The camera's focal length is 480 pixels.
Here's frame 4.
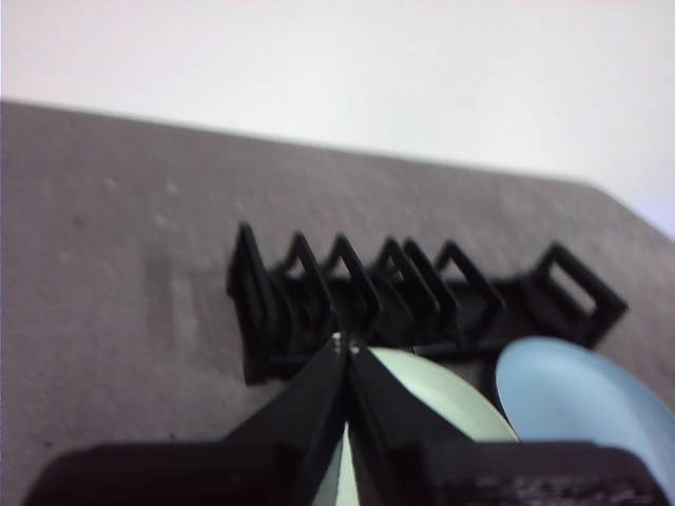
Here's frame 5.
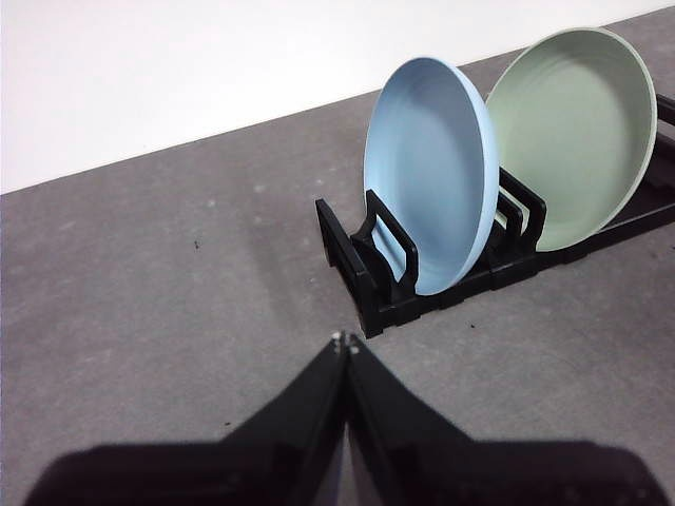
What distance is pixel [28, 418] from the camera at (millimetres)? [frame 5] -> approx. 404 mm
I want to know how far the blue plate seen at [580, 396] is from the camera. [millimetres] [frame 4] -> approx. 473 mm
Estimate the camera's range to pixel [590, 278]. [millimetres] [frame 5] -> approx. 426 mm
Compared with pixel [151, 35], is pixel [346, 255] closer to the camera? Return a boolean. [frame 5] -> true
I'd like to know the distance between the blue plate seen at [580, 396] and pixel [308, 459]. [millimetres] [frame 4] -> approx. 473 mm
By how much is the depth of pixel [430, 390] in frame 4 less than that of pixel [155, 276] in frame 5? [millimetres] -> 97 mm
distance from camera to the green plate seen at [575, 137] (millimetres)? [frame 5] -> approx. 431 mm
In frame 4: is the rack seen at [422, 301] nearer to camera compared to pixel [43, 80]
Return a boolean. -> true
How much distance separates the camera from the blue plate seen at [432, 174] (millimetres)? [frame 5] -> approx. 412 mm
